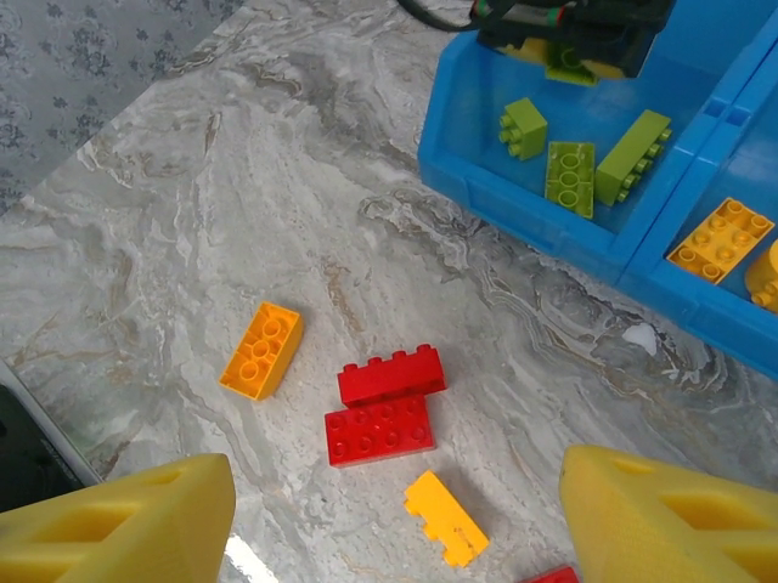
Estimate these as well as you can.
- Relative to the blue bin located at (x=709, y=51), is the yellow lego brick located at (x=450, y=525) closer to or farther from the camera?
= closer
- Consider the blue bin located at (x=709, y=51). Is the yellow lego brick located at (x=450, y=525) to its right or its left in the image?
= left
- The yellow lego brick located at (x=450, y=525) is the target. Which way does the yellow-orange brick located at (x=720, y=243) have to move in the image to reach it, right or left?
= left
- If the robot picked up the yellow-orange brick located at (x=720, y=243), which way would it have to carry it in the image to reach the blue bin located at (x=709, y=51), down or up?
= up
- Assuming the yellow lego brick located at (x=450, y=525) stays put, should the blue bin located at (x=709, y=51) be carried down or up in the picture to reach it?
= down
